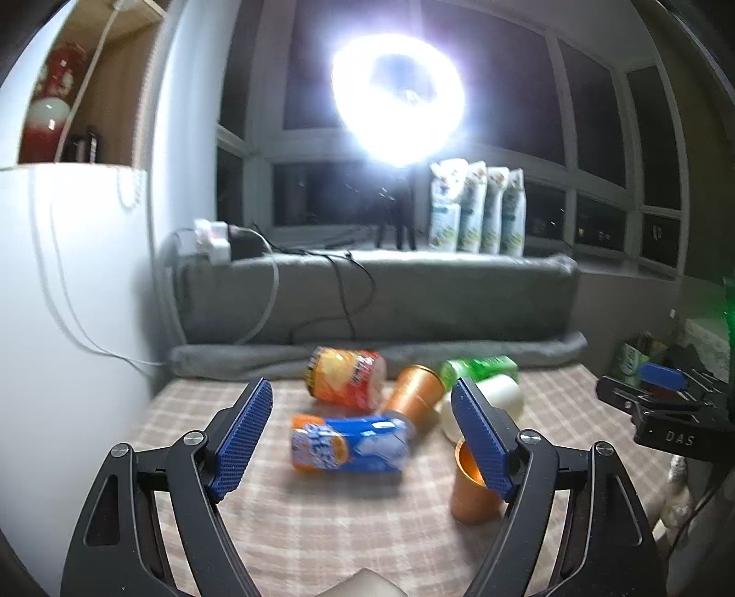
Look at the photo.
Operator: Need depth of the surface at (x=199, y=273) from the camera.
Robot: ~17.4 in.
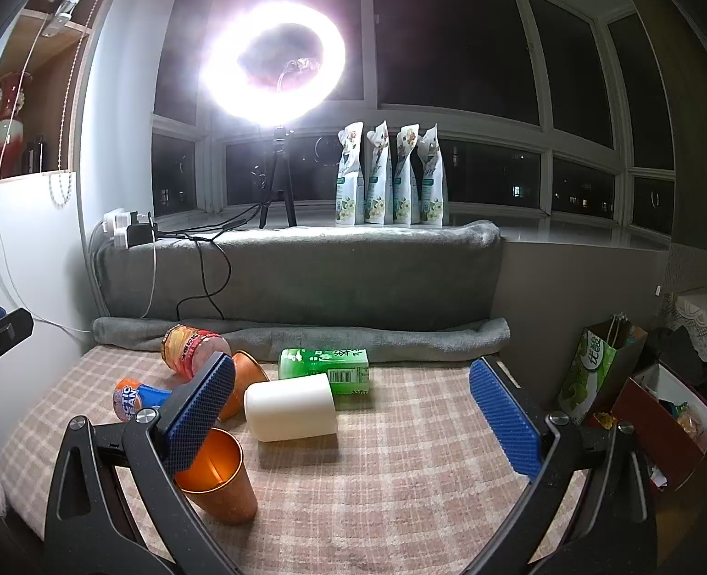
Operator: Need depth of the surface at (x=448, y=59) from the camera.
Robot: ~36.5 in.
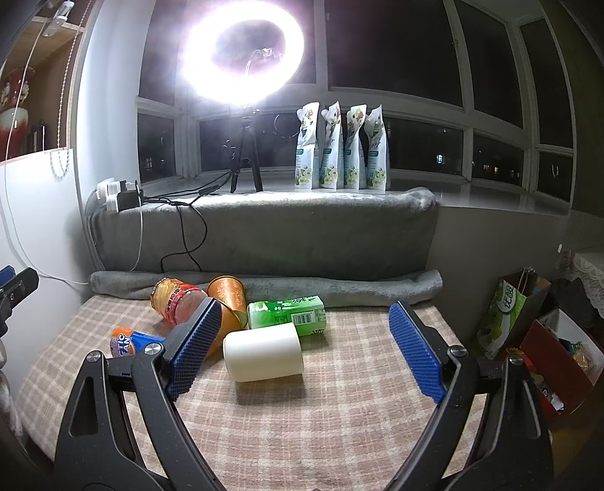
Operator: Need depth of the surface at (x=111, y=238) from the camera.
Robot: ~17.0 in.
